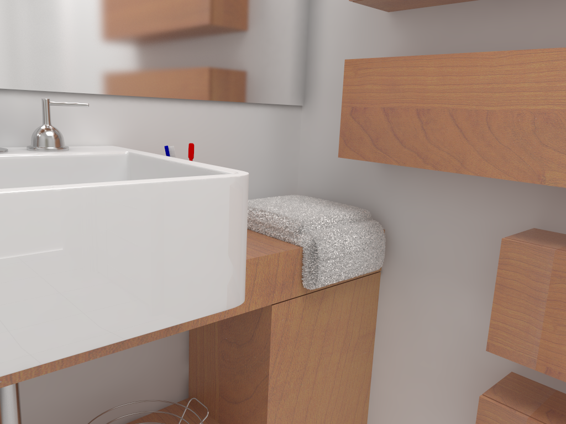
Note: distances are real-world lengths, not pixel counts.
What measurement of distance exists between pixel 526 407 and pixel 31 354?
944 mm

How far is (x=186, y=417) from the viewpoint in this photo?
1.38 metres

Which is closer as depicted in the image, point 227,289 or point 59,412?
point 227,289

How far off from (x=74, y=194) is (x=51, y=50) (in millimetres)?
600

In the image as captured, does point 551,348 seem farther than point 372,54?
No

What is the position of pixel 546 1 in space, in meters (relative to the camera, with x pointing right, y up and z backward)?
(0.55, 0.44, -1.02)

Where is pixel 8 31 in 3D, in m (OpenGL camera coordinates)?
(-0.55, 0.36, -0.98)

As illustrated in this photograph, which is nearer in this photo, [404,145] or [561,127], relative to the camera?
[561,127]

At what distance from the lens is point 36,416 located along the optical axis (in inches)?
46.0

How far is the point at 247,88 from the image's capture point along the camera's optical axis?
1406 millimetres

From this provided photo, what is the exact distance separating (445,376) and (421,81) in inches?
30.0

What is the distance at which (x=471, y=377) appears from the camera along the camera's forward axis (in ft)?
4.06

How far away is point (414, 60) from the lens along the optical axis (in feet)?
3.54

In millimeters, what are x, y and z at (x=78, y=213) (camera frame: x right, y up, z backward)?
(-250, -2, -599)

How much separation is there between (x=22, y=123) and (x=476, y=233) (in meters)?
1.06

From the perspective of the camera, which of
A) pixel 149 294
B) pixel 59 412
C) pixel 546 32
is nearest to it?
pixel 149 294

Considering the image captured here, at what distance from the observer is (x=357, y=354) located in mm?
1406

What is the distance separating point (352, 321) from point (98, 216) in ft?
2.97

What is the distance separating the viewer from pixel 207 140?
1355mm

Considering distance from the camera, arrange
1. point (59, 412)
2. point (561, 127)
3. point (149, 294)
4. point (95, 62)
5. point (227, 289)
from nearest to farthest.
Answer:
point (149, 294)
point (227, 289)
point (561, 127)
point (95, 62)
point (59, 412)

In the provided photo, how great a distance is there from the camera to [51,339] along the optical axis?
61 cm

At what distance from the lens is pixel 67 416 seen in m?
1.22

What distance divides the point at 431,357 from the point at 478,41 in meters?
0.81
